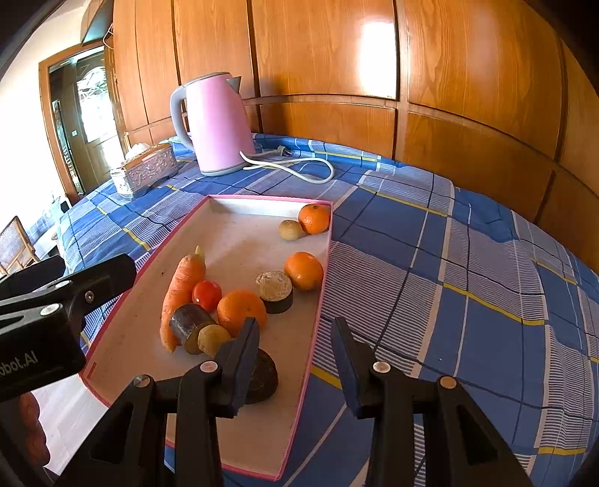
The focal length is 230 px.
Quick one: depth of the surface at column 276, row 169? Round it.
18 inches
Quick one: depth of the surface at column 147, row 153? Round it.
18 inches
Quick one: depth of the surface at column 309, row 251? Round it.
10 inches
Quick one: depth of the surface at column 222, row 151? Round it.
18 inches
Quick one: depth of the surface at column 331, row 200? Round it.
14 inches
Quick one: depth of the surface at column 154, row 236? Round it.
12 inches
